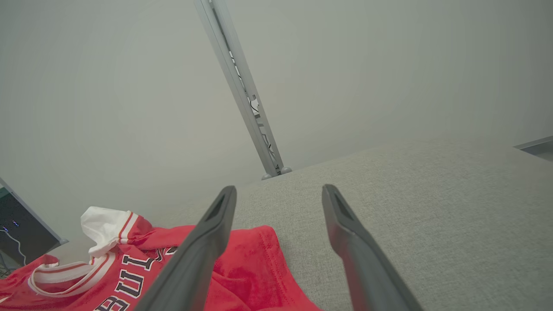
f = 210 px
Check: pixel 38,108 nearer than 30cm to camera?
No.
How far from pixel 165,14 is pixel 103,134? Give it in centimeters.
40.6cm.
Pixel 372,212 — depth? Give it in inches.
10.0in.
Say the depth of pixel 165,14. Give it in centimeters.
51.6cm.
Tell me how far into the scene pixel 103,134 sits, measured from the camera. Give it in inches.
25.5in.
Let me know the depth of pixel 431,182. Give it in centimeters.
27.1cm.
